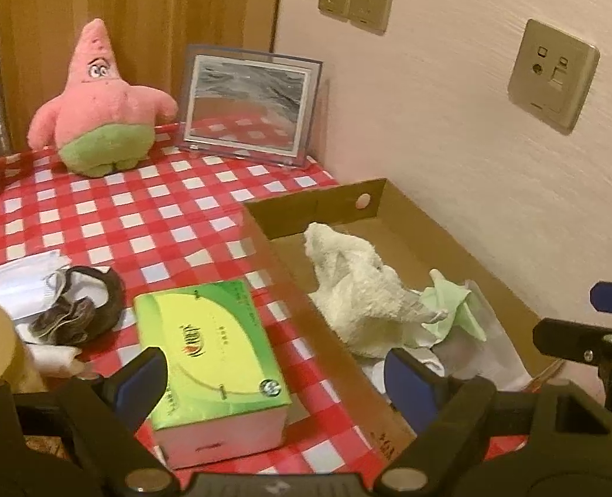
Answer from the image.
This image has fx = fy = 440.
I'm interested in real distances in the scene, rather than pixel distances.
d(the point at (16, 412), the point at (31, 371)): 23 cm
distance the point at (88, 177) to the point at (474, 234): 55 cm
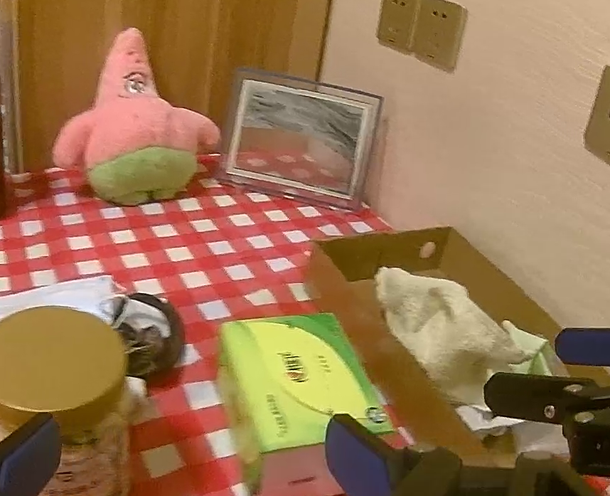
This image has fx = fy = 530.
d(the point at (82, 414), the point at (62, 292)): 25 cm
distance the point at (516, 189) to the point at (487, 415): 28 cm
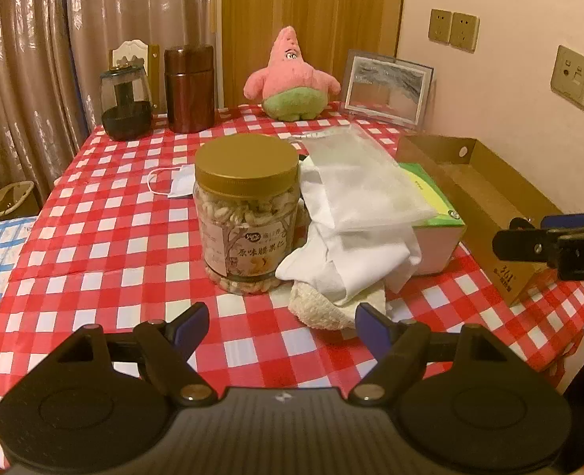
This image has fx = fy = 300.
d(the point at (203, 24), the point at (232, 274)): 145 cm
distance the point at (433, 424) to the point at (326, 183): 21 cm
